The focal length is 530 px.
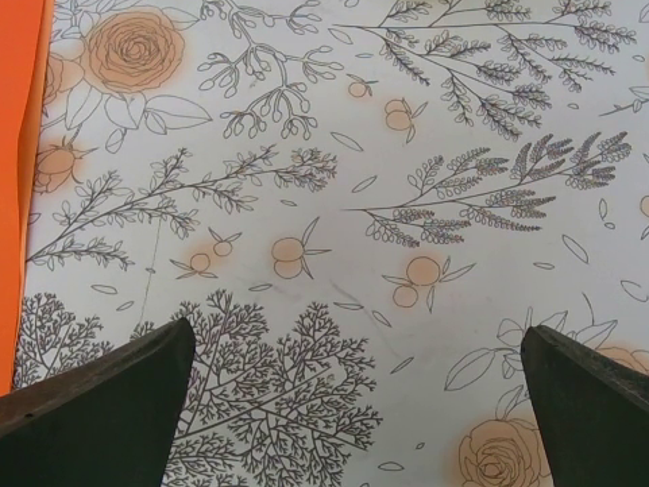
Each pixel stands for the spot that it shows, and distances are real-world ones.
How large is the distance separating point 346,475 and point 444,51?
163 mm

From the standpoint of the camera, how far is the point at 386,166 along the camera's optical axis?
19.7cm

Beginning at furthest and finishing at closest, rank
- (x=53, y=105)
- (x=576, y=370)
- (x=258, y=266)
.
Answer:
(x=53, y=105) > (x=258, y=266) > (x=576, y=370)

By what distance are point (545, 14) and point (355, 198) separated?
116 mm

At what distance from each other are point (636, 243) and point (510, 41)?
0.095 meters

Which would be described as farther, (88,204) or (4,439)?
(88,204)

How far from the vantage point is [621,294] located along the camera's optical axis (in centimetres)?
17.8

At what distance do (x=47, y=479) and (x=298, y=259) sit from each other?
0.112m

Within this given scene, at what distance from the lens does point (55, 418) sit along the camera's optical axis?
87 mm

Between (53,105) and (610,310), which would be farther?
(53,105)

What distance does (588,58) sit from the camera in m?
0.210

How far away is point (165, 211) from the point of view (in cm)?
19.4

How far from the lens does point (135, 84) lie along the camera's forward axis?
0.212 meters

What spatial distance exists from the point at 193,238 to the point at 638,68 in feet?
0.614

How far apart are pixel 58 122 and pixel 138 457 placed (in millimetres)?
142

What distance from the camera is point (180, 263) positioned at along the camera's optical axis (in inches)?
7.37

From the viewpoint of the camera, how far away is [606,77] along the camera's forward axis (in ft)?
0.680

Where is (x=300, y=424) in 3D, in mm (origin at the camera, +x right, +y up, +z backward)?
(-8, -58, -168)

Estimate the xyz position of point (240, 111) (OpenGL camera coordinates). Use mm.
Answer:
(-31, 50, -207)

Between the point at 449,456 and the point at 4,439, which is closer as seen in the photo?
the point at 4,439

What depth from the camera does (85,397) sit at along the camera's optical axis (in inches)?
3.76

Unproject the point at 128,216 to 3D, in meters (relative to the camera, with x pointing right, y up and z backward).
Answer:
(-0.069, 0.009, -0.194)

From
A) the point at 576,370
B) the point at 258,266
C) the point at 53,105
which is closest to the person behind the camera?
the point at 576,370
